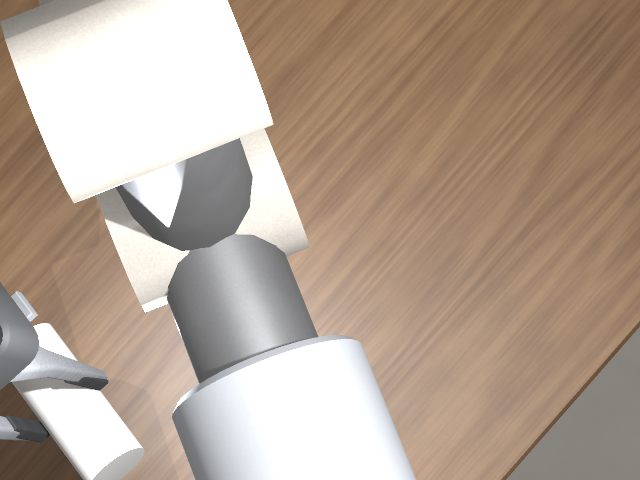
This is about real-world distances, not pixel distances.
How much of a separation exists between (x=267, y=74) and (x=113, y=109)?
1.717 feet

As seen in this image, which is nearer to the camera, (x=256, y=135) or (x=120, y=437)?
(x=256, y=135)

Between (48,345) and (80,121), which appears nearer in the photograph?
(80,121)

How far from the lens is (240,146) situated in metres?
0.806

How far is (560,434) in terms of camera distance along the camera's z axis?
203.4cm

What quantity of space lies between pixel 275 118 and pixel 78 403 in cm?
21.6

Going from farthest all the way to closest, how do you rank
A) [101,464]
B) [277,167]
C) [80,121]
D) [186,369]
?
[186,369]
[101,464]
[277,167]
[80,121]

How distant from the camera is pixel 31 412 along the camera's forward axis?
47.19 inches

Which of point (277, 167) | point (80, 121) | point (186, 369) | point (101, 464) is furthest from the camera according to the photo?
point (186, 369)

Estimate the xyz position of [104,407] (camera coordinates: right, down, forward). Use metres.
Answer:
(-0.099, 0.077, 1.076)

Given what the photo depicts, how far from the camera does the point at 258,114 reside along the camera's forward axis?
2.331ft

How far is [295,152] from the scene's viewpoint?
1212 millimetres

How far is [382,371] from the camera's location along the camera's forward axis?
1.200 meters

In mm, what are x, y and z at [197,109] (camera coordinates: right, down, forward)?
(-37, -39, 701)

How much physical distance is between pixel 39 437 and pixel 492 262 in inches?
10.36

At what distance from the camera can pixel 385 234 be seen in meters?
1.207

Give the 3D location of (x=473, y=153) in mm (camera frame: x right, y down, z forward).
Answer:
(79, -45, 1211)

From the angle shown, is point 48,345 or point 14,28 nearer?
point 14,28

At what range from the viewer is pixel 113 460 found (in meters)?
1.062

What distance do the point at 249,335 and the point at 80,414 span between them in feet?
0.815

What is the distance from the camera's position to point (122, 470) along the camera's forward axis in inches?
42.58

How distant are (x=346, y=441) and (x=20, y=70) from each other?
200mm

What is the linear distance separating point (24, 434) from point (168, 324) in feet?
0.508
